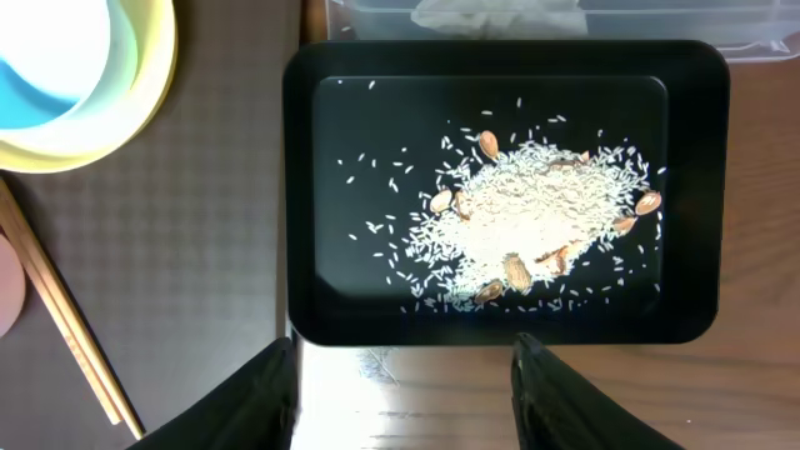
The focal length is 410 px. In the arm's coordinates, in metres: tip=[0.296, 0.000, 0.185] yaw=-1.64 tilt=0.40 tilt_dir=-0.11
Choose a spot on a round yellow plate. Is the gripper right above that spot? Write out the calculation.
Round yellow plate: pixel (148, 98)
Spot straight below the gripper: (393, 263)
Offset right in the picture: about -0.163 m
Offset up in the picture: about 0.112 m
Picture right, in the arm's axes = (cos(yaw), sin(yaw)) = (cos(-1.64), sin(-1.64)) = (-0.069, -0.998)
Picture up, in the arm's axes = (-sin(yaw), cos(yaw)) = (0.998, -0.069)
Move = offset right * picture right + offset up * picture up = -0.163 * (-0.069, -0.998) + 0.112 * (0.998, -0.069) = (0.123, 0.155) m
New position = tip + move = (0.296, 0.000) + (0.123, 0.155) = (0.419, 0.155) m
Length of the move = sqrt(0.123^2 + 0.155^2) = 0.198 m
Lined up (within 0.02 m)? 0.198 >= 0.02, so no
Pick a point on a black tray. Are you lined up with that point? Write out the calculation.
Black tray: pixel (640, 91)
Spot straight below the gripper: (393, 263)
Offset right in the picture: about 0.172 m
Offset up in the picture: about 0.121 m
Picture right, in the arm's axes = (cos(yaw), sin(yaw)) = (cos(-1.64), sin(-1.64)) = (-0.069, -0.998)
Picture up, in the arm's axes = (-sin(yaw), cos(yaw)) = (0.998, -0.069)
Move = offset right * picture right + offset up * picture up = 0.172 * (-0.069, -0.998) + 0.121 * (0.998, -0.069) = (0.109, -0.180) m
New position = tip + move = (0.296, 0.000) + (0.109, -0.180) = (0.405, -0.180) m
Length of the move = sqrt(0.109^2 + (-0.180)^2) = 0.210 m
Lined up (within 0.02 m)? 0.210 >= 0.02, so no
